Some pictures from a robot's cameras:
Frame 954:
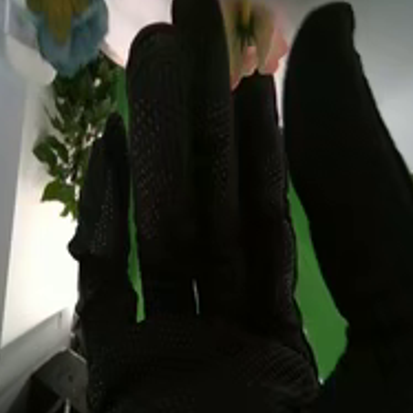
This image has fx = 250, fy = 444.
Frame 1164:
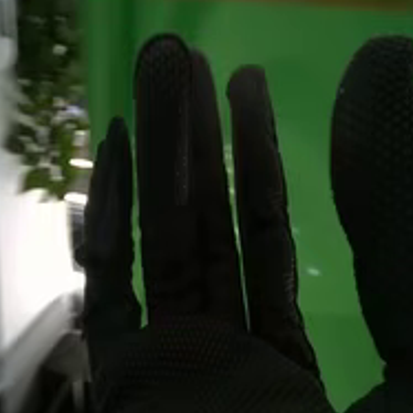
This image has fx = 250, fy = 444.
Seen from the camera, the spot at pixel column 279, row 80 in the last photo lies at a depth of 3.5 feet.
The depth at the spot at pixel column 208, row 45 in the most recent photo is 3.6 feet.
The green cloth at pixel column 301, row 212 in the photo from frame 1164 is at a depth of 3.9 feet.
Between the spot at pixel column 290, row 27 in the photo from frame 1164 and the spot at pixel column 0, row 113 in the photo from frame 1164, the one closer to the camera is the spot at pixel column 290, row 27 in the photo from frame 1164.
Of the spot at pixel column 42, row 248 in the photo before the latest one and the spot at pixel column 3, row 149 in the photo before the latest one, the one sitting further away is the spot at pixel column 42, row 248 in the photo before the latest one.
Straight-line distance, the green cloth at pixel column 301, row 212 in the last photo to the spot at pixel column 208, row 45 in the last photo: 2.0 feet.
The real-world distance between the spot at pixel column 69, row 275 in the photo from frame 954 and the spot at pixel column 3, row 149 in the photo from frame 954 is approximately 4.1 feet.
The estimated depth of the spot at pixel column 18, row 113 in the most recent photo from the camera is 7.3 feet.
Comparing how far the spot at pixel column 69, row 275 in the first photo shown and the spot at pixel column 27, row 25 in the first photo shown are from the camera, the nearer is the spot at pixel column 27, row 25 in the first photo shown.
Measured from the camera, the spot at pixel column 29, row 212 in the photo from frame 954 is 8.0 feet away.
